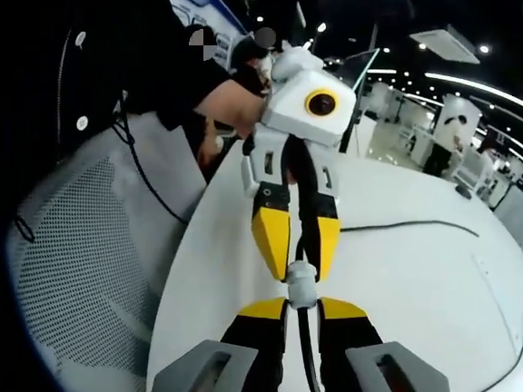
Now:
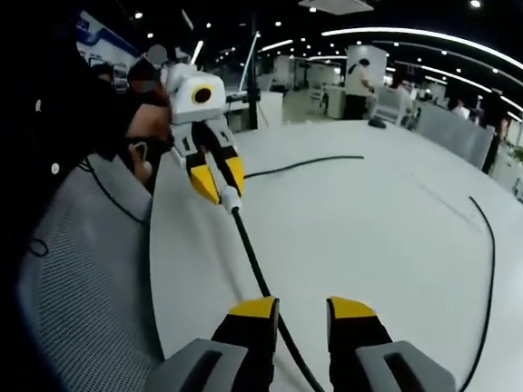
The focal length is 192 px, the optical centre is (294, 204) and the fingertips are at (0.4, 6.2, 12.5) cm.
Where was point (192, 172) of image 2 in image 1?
[261, 214]
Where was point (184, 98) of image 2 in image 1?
[294, 95]
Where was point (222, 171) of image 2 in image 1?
[303, 225]
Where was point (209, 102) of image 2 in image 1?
[326, 118]
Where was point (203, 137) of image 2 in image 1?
[296, 164]
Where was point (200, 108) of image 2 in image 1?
[309, 121]
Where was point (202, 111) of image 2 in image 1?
[310, 126]
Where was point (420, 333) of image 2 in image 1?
out of view
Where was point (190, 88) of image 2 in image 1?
[307, 85]
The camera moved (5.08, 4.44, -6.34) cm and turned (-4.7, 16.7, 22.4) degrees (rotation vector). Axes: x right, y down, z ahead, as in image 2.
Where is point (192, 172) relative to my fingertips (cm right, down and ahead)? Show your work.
Match in image 1: (261, 214)
Lens distortion: large, but it mostly cancels out here
Without the rotation = (261, 214) rotated by (4.7, -16.7, -22.4) degrees = (204, 223)
Parallax in y = 223 − 172 = 51 px
Pixels from centre = 223 − 204 = 19 px
Depth = (focal length × move down − pixels from centre × move ahead) ÷ parallax = (192 × 4.44 − 19 × (-6.34)) ÷ 51 = (852.48 − (-120.46)) ÷ 51 = 972.94 ÷ 51 = 19.1 cm
Right of the camera ≈ -11.3 cm
Down from the camera ≈ -3.6 cm
From the fingertips = (right, down, depth) − fingertips = (-11.3, -3.6, 19.1) − (0.4, 6.2, 12.5) = (-11.7, -9.8, 6.6) cm
Between the fingers? no
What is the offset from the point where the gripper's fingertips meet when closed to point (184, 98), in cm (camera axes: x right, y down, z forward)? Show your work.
Match in image 1: (294, 95)
Lens distortion: too large to triangulate
Depth by eye ≈ 18.1 cm
Right of the camera ≈ -13.5 cm
Down from the camera ≈ -13.1 cm
From the fingertips = (right, down, depth) − fingertips = (-13.5, -13.1, 18.1) − (0.4, 6.2, 12.5) = (-13.9, -19.3, 5.6) cm
Between the fingers? no
